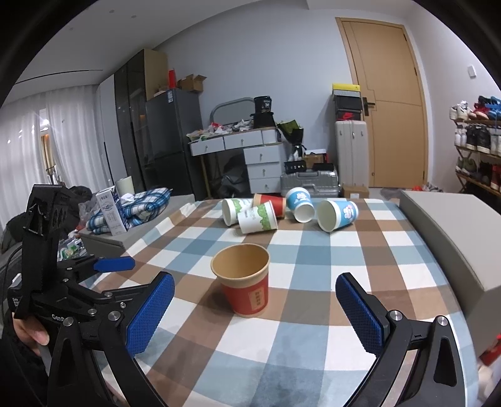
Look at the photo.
[request] the blue cup @ (334, 215) broader than 0.1m
[reply] No.
[request] Give me the range from the camera to the blue cup @ (334, 215). [meters]
[reply] 0.382m.
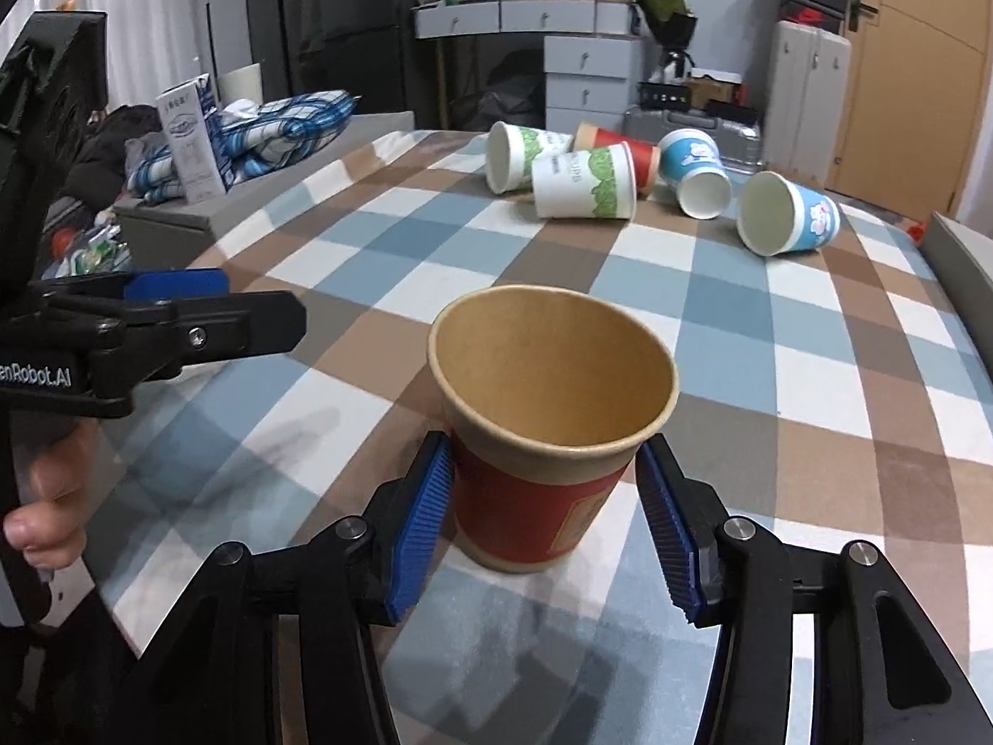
[request] Give me the range from the camera to the red cup @ (650, 163). [meters]
[reply] 0.391m.
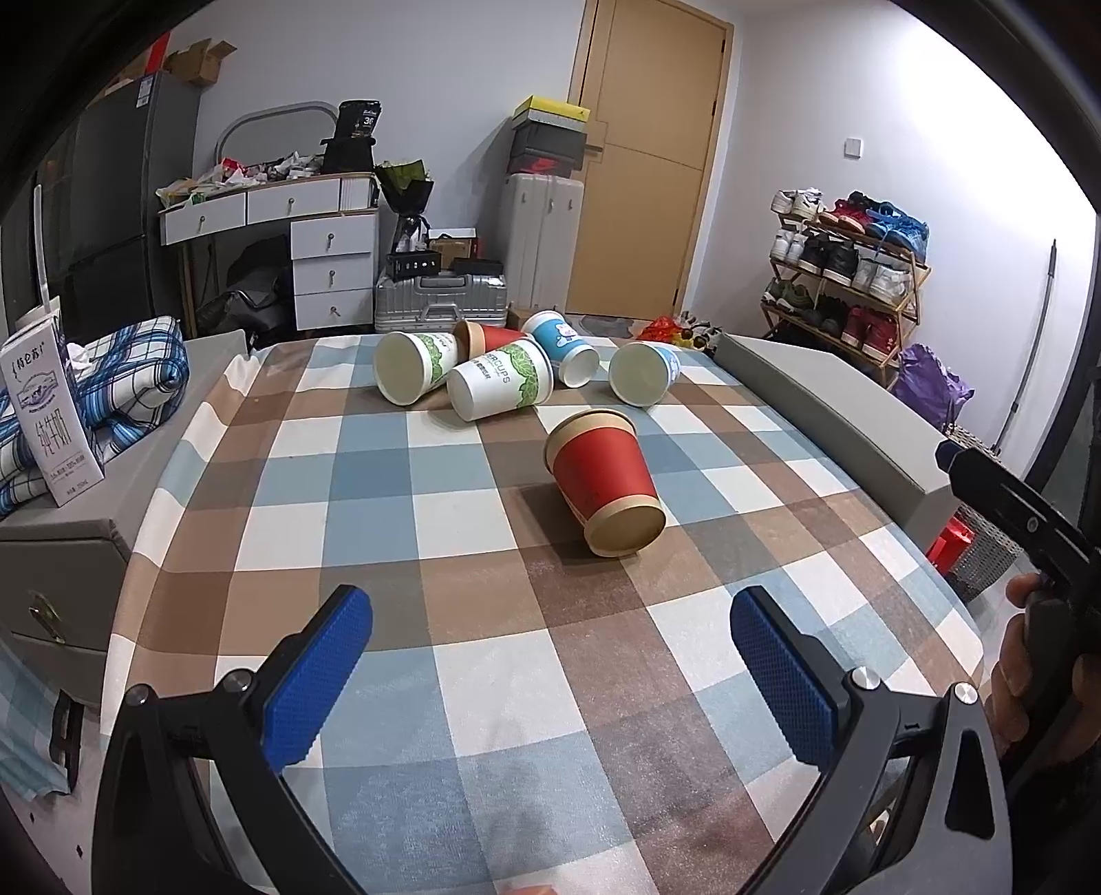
[request] Give me the range from the camera to the red cup @ (594, 458). [meters]
[reply] 0.272m.
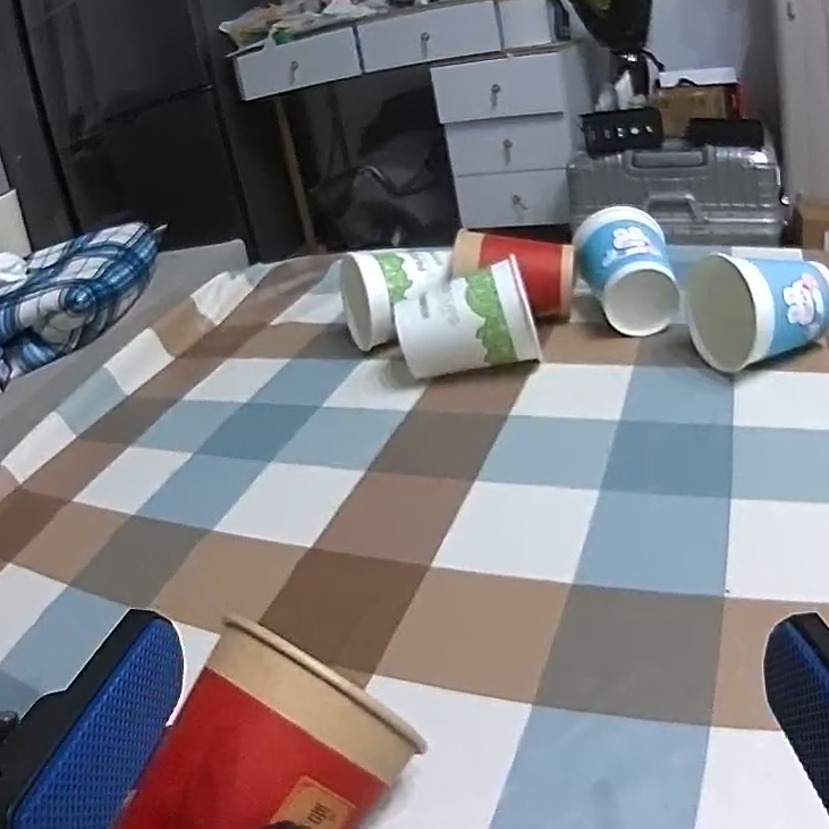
[request] Give me the range from the camera to the blue cup @ (624, 259). [meters]
[reply] 0.448m.
